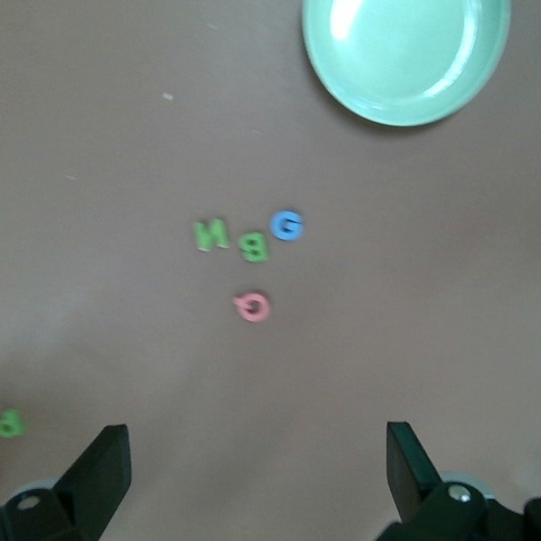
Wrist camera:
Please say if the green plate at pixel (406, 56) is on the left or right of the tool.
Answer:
right
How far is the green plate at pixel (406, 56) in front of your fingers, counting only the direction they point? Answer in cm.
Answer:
30.9
